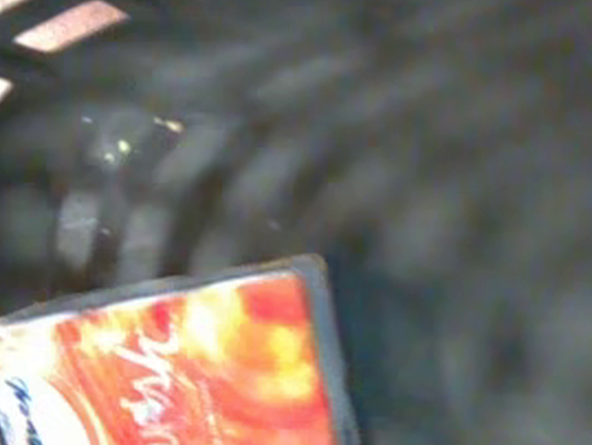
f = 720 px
[request] The surface at (115, 148) is it farther from camera than the surface at (161, 386)?
[reply] yes
[request] Where along the depth axis is the surface at (513, 386), counting from the camera?
[reply] 15.2 centimeters from the camera.
[request] How far is the surface at (571, 170) to the surface at (115, 148)?
[reply] Around 10.2 centimeters.
[request] How far away from the viewer does the surface at (375, 252) sit?
[reply] About 15.7 centimeters.
[request] In three-dimensional space, how far apart are the surface at (137, 408) and the surface at (375, 252)?
[reply] I'd say 6.0 centimeters.
[request] Tell me how far into the scene the surface at (571, 170) sits, measured from the camera.
[reply] Its depth is about 14.6 centimeters.
